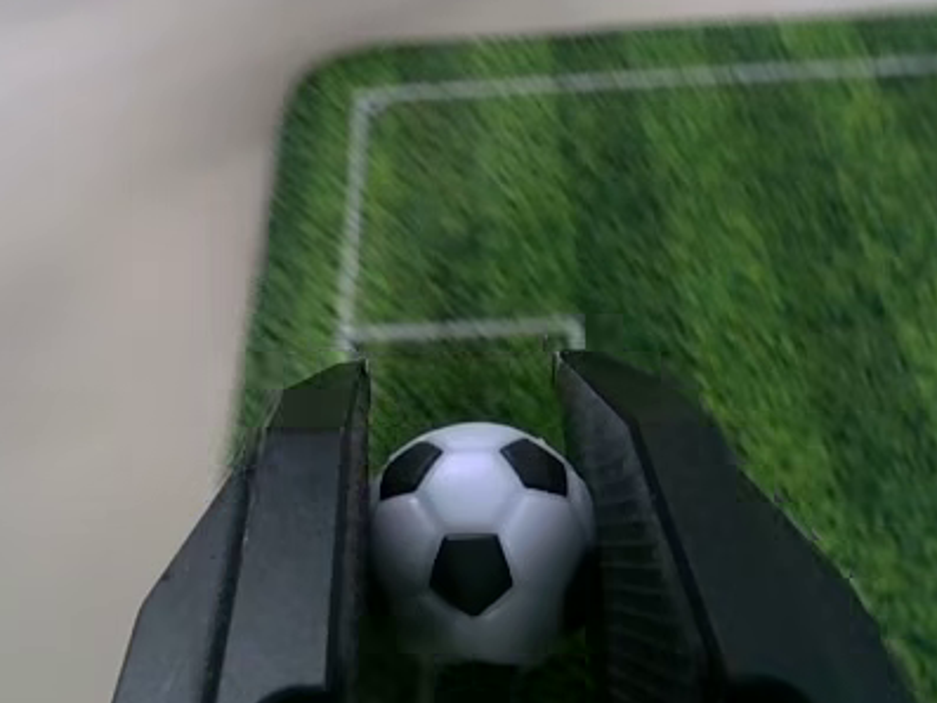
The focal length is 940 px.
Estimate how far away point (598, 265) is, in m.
0.123
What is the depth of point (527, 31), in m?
0.154
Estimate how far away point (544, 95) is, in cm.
14.3
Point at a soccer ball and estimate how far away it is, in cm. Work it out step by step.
Location: (480, 539)
Edges: (482, 423), (482, 659)
Size in pixels = 659 - 423 = 236 px
Physical size ~ 2.1 cm
Distance = focal length * physical size / size in pixels = 940 * 2.1 / 236 = 8.4 cm
